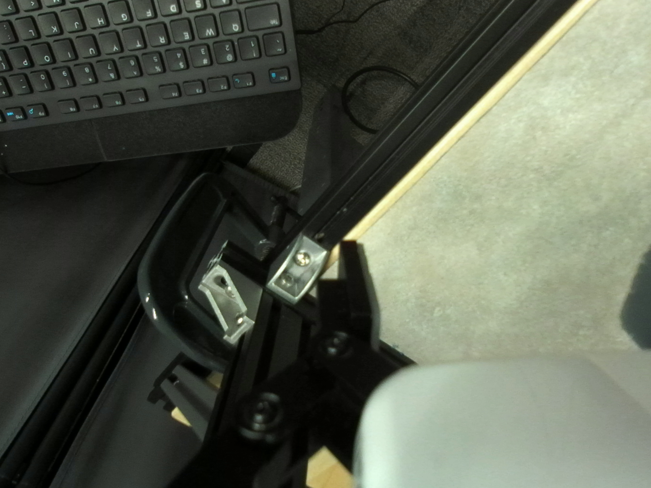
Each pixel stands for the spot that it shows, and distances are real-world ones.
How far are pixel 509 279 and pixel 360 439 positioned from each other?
0.21m

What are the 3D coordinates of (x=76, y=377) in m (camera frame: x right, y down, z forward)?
(-0.293, 0.158, 0.553)

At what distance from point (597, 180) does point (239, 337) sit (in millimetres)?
187

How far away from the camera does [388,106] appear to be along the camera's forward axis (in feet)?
3.55

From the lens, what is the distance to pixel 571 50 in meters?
0.21

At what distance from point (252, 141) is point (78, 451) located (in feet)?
1.24

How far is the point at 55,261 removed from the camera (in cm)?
66.5

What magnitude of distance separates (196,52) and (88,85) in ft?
0.31

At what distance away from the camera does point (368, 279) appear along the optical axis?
127 millimetres

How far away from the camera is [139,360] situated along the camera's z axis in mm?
612

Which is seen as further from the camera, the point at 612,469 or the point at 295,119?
the point at 295,119

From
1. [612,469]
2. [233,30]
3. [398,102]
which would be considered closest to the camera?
[612,469]

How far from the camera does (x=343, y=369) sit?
100mm

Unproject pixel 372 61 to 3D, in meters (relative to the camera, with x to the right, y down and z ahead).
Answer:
(0.101, -0.396, 1.054)

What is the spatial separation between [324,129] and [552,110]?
734 millimetres

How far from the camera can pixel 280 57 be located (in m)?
0.36

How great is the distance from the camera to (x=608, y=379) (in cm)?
7.9

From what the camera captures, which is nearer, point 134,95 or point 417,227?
point 417,227

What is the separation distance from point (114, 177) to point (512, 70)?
2.647 ft

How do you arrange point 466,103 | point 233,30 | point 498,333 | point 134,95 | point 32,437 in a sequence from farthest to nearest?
point 32,437
point 134,95
point 233,30
point 498,333
point 466,103

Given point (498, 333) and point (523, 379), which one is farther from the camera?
point (498, 333)

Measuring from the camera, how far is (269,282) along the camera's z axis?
10.03 inches

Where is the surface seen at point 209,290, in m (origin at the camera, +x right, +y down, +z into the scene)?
(-0.061, 0.024, 0.250)
